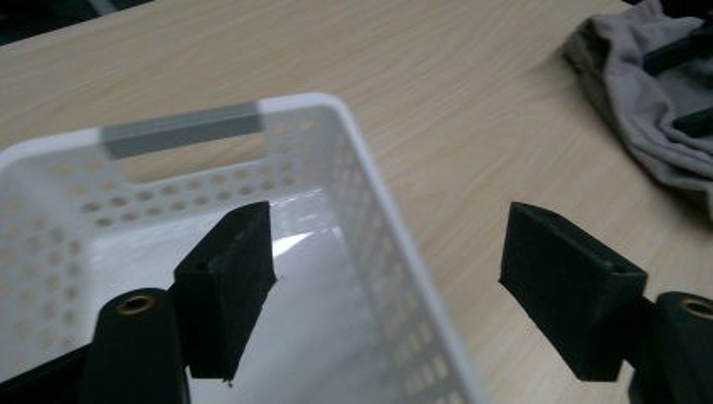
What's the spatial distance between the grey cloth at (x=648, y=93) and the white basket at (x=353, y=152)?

0.291 metres.

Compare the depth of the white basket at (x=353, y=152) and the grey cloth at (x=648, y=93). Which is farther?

The grey cloth.

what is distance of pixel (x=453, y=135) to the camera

0.303 metres.

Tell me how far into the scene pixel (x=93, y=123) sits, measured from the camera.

0.282 metres.

